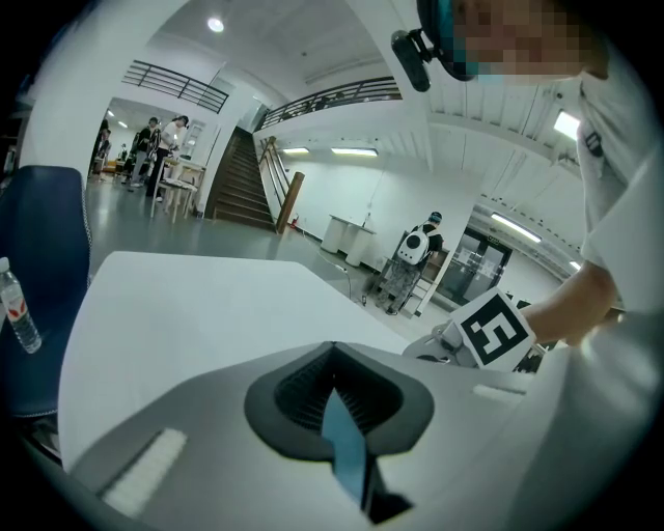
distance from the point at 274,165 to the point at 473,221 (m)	5.51
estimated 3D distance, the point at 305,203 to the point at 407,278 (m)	3.43
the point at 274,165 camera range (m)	3.42
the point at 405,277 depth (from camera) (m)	2.22
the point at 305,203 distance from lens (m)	4.31
